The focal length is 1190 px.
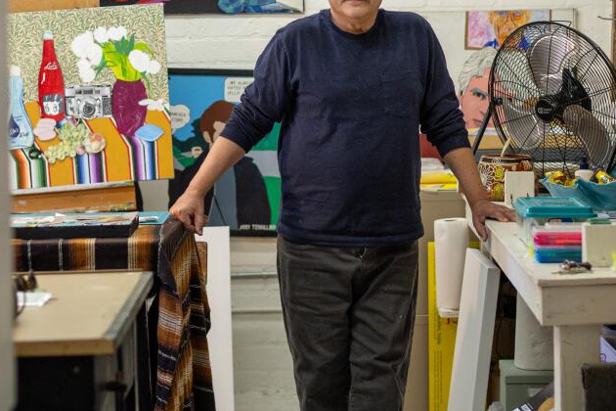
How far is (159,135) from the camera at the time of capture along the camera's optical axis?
4556mm

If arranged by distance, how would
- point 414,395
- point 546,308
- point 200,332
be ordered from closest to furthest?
point 546,308 < point 200,332 < point 414,395

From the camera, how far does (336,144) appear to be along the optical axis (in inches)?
131

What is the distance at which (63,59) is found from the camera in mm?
4546

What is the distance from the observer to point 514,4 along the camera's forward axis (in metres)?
4.84

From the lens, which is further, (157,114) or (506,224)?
(157,114)

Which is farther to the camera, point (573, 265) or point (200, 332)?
point (200, 332)

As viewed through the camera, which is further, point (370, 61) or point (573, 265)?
point (370, 61)

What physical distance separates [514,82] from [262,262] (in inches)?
64.7

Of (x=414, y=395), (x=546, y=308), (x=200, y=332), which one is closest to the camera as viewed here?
(x=546, y=308)

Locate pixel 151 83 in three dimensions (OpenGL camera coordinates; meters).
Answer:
(-0.60, 0.46, -4.55)

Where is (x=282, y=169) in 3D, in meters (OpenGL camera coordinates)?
(-0.07, 0.10, -3.43)

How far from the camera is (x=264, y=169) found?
4906 millimetres

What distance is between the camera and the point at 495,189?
3.75 metres

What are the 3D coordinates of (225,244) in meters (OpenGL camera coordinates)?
(-0.31, -0.15, -4.52)

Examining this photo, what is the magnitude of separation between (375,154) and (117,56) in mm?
1589

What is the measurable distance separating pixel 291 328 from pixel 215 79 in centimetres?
173

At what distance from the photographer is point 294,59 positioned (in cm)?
337

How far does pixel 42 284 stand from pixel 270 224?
8.06ft

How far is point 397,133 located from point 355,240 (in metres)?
0.32

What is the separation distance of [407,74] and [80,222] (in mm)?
993

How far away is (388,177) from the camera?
3.33 metres

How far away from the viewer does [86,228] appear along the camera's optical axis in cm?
312
